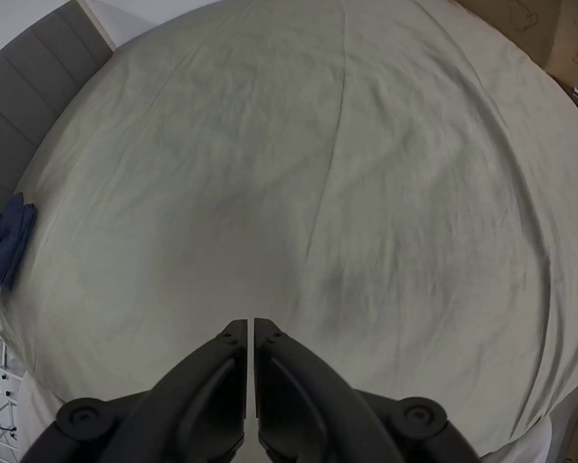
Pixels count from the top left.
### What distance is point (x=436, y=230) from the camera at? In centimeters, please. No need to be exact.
Around 16 centimeters.

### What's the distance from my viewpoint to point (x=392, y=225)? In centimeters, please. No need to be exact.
I'd say 17 centimeters.

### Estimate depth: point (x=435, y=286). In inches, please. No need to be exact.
Around 6 inches.

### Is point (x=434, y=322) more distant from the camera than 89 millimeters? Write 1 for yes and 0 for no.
1

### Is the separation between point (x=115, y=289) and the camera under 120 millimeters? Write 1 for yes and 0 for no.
0

